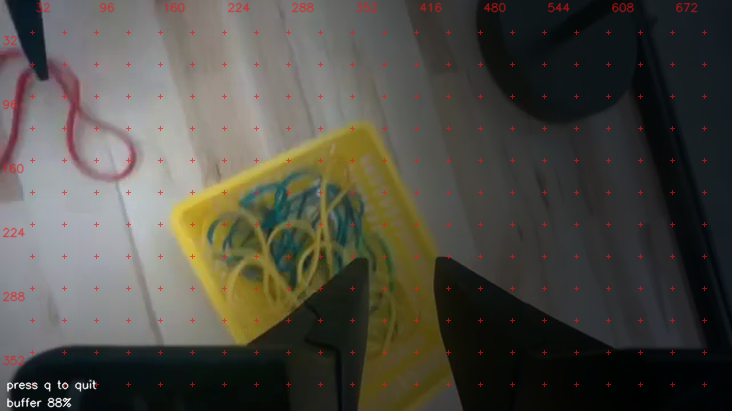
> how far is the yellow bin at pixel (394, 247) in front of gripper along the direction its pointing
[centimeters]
Roughly 12.2 cm
